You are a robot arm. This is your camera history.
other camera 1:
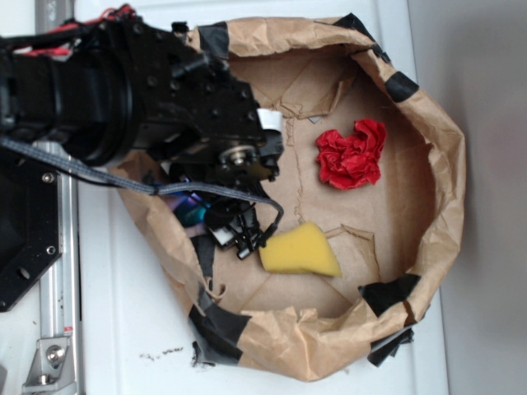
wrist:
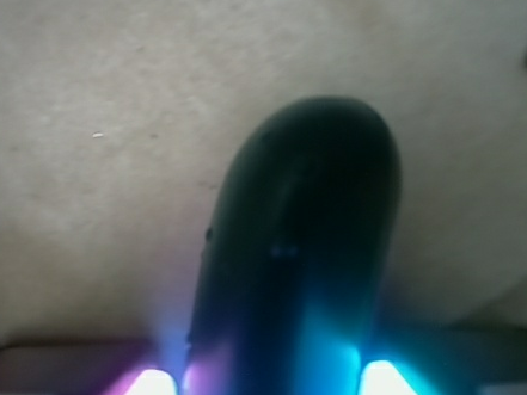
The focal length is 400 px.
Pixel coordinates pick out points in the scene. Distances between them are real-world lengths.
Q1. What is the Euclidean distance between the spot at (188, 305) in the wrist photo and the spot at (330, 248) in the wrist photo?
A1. ~1.2 in.

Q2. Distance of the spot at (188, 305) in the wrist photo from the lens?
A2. ~2.4 in.

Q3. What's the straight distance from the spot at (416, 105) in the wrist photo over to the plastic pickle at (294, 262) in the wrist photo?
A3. ~1.3 in.

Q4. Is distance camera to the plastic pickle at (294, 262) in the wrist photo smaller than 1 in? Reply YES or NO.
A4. NO.

